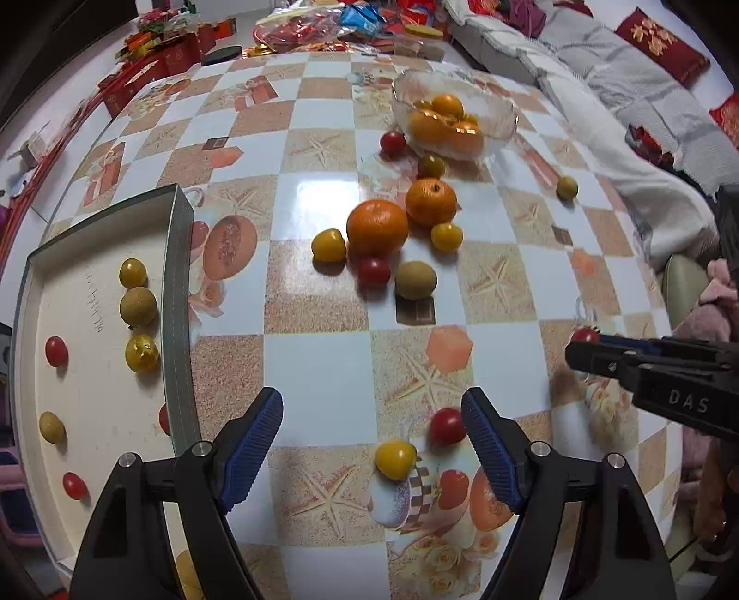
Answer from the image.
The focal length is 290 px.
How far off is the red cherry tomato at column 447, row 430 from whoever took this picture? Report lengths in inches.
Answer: ~5.4 inches
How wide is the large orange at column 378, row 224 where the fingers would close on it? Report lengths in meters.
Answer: ~0.037 meters
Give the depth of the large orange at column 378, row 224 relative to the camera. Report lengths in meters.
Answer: ~0.160 meters
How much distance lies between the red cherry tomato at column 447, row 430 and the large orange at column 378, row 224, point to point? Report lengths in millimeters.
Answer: ~121 millimeters
